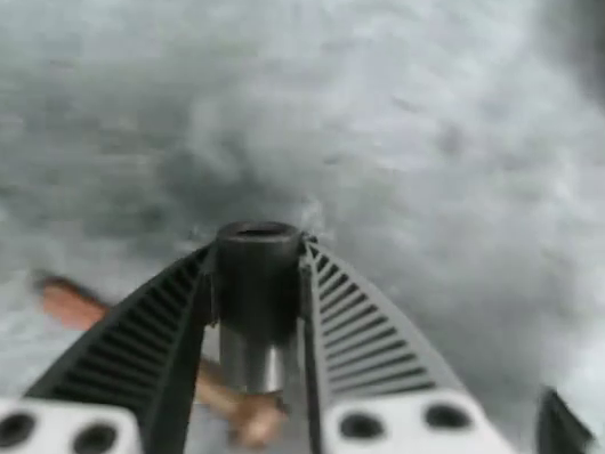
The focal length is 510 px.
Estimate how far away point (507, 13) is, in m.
0.145
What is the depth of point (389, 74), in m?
0.142
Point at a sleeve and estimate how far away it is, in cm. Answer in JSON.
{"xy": [258, 274], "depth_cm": 11.1}
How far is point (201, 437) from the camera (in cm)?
14.4
